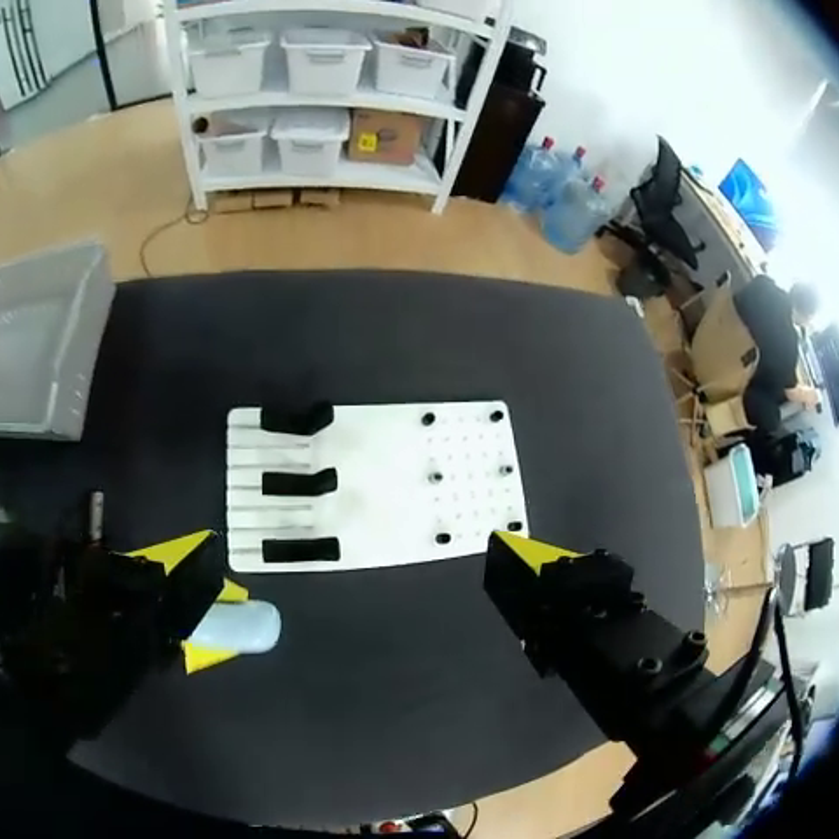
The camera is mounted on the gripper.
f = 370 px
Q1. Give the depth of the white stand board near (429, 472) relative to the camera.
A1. 14.0 inches.

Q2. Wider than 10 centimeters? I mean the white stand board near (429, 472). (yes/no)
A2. Yes.

